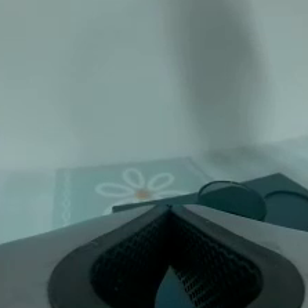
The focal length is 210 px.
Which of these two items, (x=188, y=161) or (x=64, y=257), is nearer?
(x=64, y=257)

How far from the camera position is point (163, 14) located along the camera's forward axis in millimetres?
328

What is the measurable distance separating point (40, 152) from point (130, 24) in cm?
28.9

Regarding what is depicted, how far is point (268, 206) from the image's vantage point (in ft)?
0.740

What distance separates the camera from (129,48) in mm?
339

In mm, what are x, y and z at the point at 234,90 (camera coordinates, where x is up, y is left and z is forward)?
(144, -188, 450)

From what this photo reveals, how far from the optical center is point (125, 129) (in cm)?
40.5

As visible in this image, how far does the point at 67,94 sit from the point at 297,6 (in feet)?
2.080

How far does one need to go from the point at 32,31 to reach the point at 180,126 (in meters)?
0.337

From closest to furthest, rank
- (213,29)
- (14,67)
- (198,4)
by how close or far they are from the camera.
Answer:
1. (14,67)
2. (198,4)
3. (213,29)

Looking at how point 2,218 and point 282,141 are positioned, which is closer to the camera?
point 2,218

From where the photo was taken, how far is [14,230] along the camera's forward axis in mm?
248

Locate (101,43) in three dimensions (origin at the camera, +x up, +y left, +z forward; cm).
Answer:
(18.8, 9.4, 32.1)

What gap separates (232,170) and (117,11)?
0.383 meters

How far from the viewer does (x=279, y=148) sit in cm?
52.4

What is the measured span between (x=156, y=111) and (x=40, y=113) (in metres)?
0.219

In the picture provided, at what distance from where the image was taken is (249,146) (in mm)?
532

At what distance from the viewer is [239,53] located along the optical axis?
16.29 inches

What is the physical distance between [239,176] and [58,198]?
1.080 ft

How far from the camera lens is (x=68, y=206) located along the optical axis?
304 millimetres

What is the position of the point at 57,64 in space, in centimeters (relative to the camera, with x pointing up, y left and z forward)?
(14.6, 16.7, 31.4)

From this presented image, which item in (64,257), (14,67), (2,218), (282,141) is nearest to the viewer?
(64,257)
